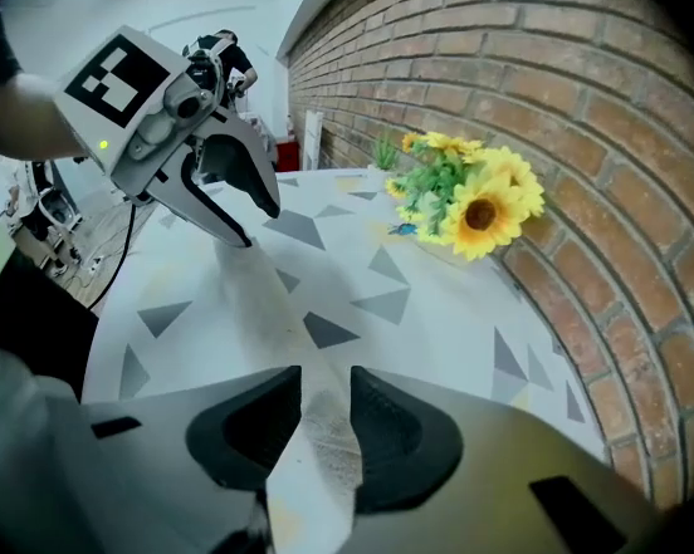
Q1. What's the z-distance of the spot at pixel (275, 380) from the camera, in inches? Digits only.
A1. 3.1

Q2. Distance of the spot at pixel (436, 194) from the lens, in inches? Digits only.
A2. 8.1

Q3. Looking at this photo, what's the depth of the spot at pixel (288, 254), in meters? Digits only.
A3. 0.245

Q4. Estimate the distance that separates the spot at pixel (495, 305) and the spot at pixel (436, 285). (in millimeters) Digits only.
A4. 95

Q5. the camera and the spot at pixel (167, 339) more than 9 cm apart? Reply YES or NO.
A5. YES.

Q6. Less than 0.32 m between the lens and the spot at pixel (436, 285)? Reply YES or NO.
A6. YES.

